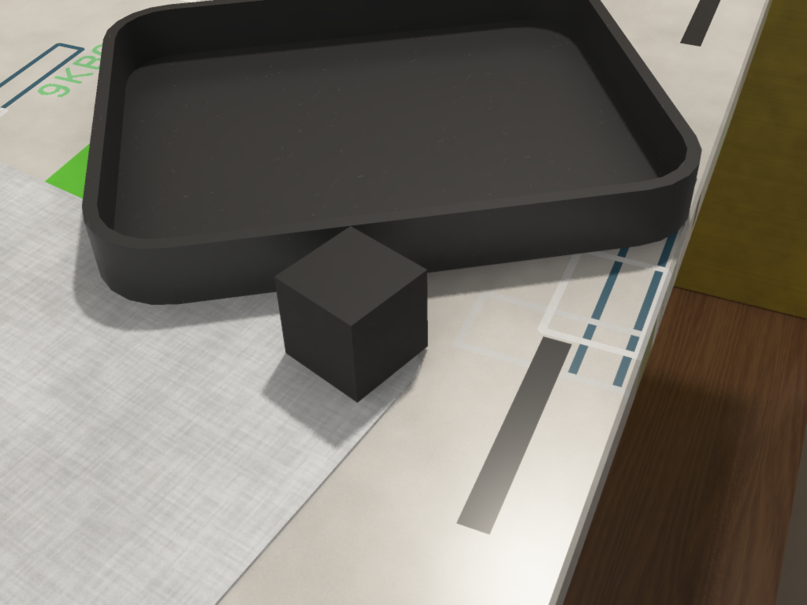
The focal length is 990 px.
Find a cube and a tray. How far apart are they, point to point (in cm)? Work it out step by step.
Cube: pixel (353, 312), depth ≈ 37.4 cm
Tray: pixel (372, 139), depth ≈ 53.4 cm
Difference in the image plane ≈ 9.2 cm
Depth difference = 53.4 − 37.4 = 16.0 cm
Distance = √(difference in the image plane² + depth difference²) = √(9.2² + 16.0²) = 18.5 cm
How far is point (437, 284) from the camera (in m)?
0.451
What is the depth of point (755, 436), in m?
1.394
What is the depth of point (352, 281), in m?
0.387
